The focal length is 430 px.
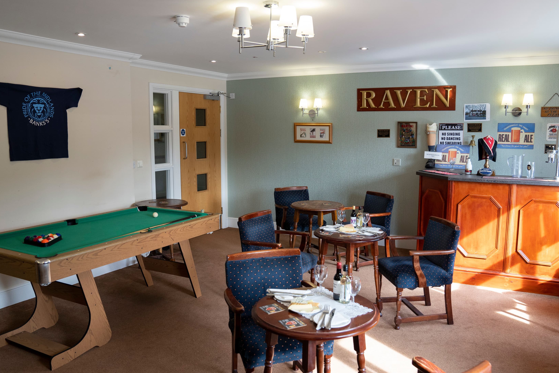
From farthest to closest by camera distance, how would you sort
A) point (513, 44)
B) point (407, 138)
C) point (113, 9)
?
point (407, 138), point (513, 44), point (113, 9)

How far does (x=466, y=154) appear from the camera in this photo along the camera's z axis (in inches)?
214

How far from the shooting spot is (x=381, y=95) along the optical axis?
19.3 ft

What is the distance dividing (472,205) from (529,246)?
2.21ft

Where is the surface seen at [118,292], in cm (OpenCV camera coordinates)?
(-165, 109, 439)

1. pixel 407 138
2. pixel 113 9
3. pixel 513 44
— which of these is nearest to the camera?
pixel 113 9

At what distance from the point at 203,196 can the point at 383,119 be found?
9.72 ft

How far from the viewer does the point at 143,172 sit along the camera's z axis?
5.56m

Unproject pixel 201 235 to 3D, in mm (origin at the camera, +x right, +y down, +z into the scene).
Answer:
(-1077, 677, 5886)

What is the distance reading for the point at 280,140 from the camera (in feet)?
22.0

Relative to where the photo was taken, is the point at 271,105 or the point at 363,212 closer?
the point at 363,212

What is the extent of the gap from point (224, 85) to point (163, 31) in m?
3.10

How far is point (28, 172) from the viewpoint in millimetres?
4201

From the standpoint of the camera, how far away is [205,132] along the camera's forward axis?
6693 mm

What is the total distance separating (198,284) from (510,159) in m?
4.02

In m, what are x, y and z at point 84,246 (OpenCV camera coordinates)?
(-1.40, 0.43, 3.09)

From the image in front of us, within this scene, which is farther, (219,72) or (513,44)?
(219,72)

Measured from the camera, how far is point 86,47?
180 inches

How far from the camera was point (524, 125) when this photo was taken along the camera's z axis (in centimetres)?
516

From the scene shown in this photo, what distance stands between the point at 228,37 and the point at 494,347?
356 cm

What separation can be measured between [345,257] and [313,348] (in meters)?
3.19

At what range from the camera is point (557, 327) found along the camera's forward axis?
3.52 m

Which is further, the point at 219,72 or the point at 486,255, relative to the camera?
the point at 219,72
